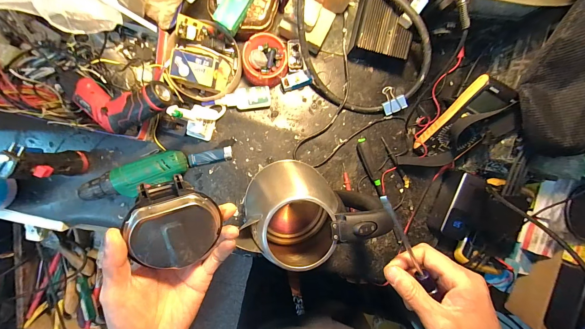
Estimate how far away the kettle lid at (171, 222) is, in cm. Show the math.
Opposite edges: (122, 224), (223, 224)
Physical size parallel to the image plane: about 9.9 cm
Size in the image = 223 - 122 = 101 px
Focal length: about 250 px
Depth = focal length * physical size / size in the image = 250 * 9.9 / 101 = 24.5 cm
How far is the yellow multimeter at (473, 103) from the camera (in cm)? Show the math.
Opposite edges: (412, 148), (512, 88)
Physical size parallel to the image plane: about 21.3 cm
Size in the image = sqrt((512 - 412)^2 + (148 - 88)^2) = 117 px
Depth = focal length * physical size / size in the image = 250 * 21.3 / 117 = 45.5 cm
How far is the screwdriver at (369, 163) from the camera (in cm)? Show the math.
Opposite edges: (358, 139), (382, 195)
Physical size parallel to the image plane: about 12.4 cm
Size in the image = sqrt((382 - 358)^2 + (195 - 139)^2) = 61 px
Depth = focal length * physical size / size in the image = 250 * 12.4 / 61 = 50.8 cm
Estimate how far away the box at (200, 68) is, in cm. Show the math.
Opposite edges: (169, 65), (229, 77)
Physical size parallel to the image plane: about 10.6 cm
Size in the image = sqrt((229 - 169)^2 + (77 - 65)^2) = 61 px
Depth = focal length * physical size / size in the image = 250 * 10.6 / 61 = 43.4 cm
